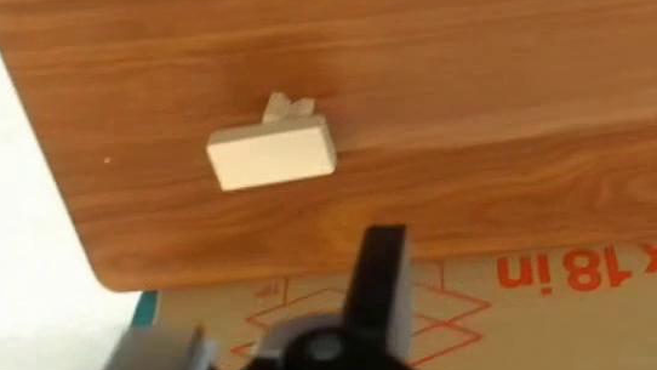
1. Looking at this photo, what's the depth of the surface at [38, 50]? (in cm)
approx. 49.6 centimeters
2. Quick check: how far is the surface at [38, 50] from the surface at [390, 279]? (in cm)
approx. 40.3 centimeters
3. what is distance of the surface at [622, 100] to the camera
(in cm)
approx. 46.6 centimeters
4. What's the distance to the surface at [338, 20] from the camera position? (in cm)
approx. 46.3 centimeters
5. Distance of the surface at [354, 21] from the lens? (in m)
approx. 0.462 meters
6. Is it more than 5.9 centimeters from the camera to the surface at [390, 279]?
yes
